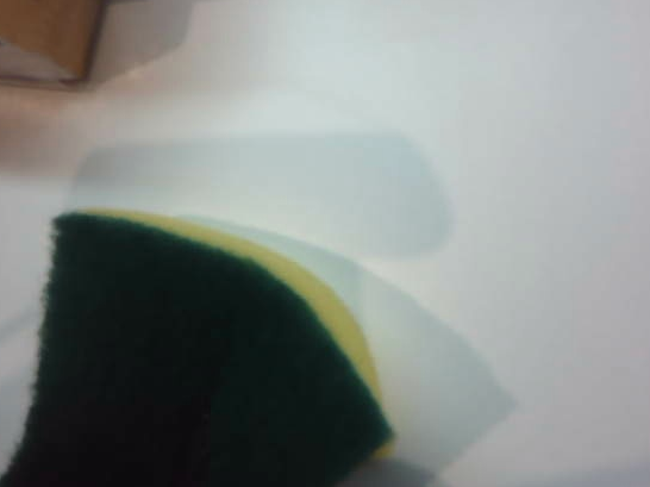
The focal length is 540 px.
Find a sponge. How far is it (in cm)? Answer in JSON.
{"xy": [206, 372], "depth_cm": 7.6}
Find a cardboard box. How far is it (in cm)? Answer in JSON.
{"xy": [5, 0], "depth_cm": 11.2}
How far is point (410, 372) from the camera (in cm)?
9.4
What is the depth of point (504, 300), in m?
0.090
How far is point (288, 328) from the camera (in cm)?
7.6
